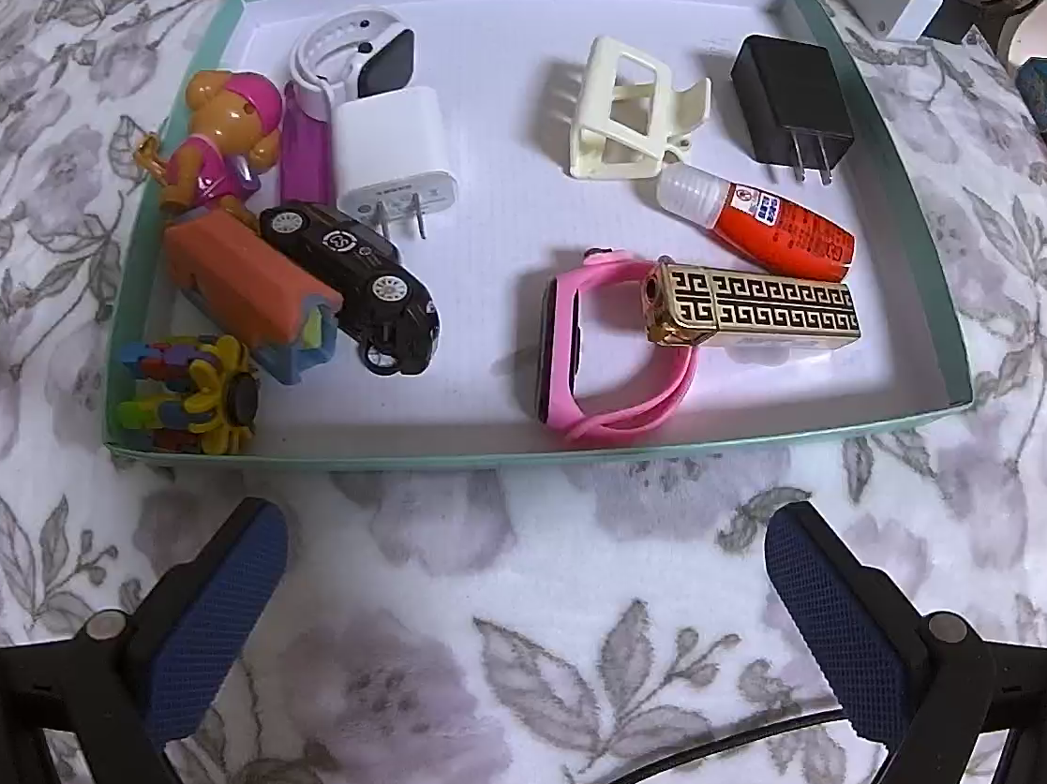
Does the white charger near (394, 170) measure less than 4 in from side to side? (yes/no) Answer: yes
camera to the black toy car distance pls Answer: roughly 6.3 in
